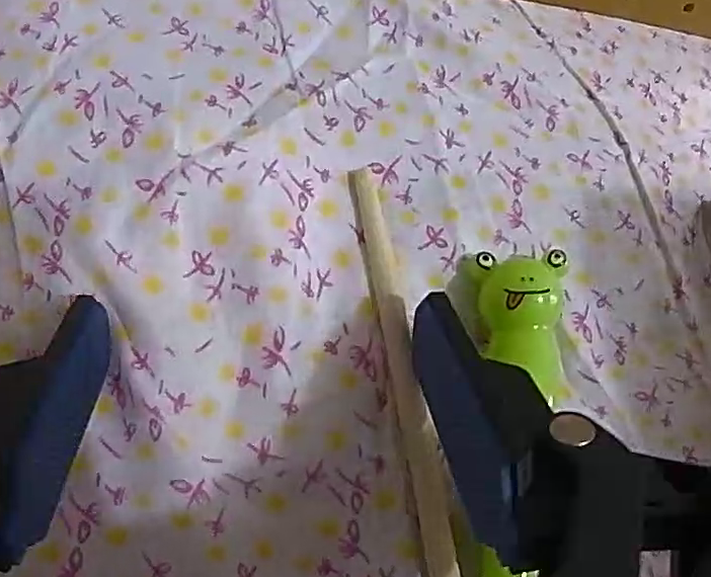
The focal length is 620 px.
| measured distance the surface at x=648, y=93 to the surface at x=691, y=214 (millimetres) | 43 |
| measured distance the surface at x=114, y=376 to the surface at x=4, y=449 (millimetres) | 46 |
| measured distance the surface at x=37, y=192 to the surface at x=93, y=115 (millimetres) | 23 |
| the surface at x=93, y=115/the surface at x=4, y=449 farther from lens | surface at x=93, y=115 |
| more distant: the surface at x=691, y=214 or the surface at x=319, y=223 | surface at x=691, y=214 |
